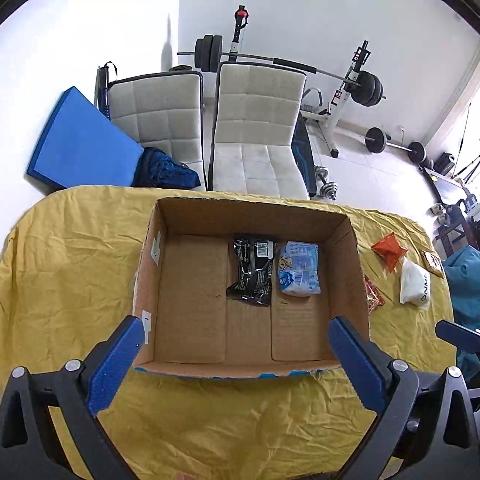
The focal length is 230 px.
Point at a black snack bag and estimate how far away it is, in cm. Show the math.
Location: (252, 287)
Edge pixels: (247, 301), (256, 238)
Apparent size = √((256 − 247)² + (301 − 238)²) = 64 px
Real size ≈ 12.0 cm
Depth = focal length × real size / apparent size = 230 × 12.0 / 64 = 43.1 cm
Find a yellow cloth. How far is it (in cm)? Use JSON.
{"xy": [68, 265], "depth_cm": 37.9}
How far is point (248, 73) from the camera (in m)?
0.741
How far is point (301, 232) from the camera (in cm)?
43.1
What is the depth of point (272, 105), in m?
0.879
